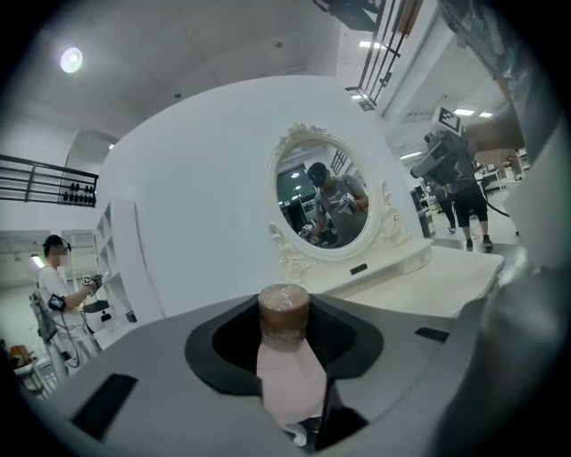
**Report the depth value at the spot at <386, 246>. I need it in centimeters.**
About 55.2cm.

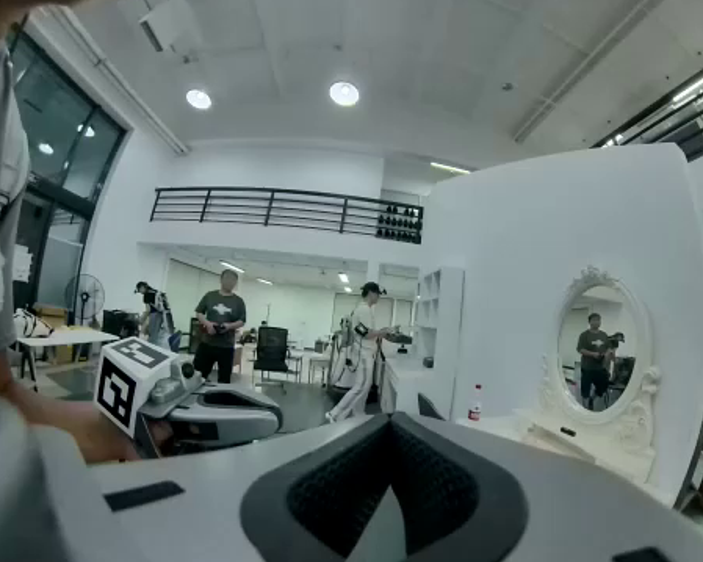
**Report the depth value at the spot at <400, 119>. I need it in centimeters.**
About 446.8cm.

